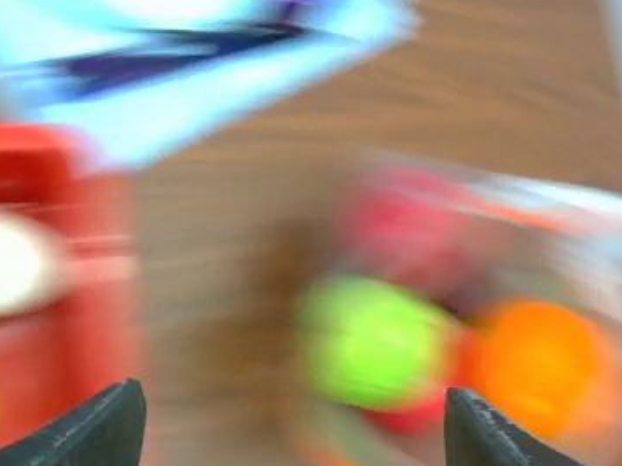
- Give the depth of pixel column 324, row 248 relative to the camera. Roughly is fine.
- 47 cm, roughly.
- Along the viewing direction, how far away is pixel column 397, row 2? Roughly is fine.
- 56 cm, roughly.
- Along the viewing direction, how far away is pixel column 77, row 267? Roughly is fine.
- It's 34 cm away.
